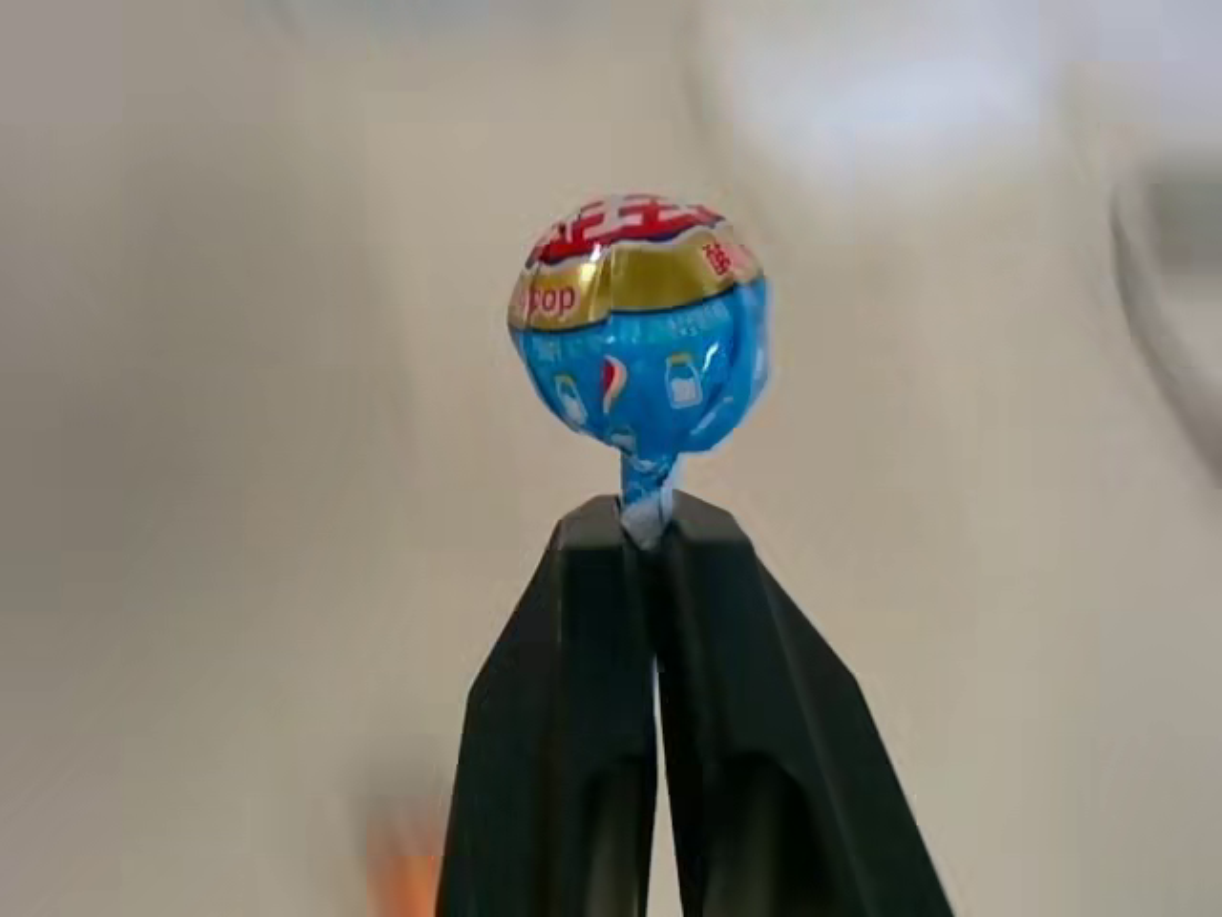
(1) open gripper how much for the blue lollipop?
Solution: 29 mm
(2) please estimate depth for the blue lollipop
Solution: 80 mm
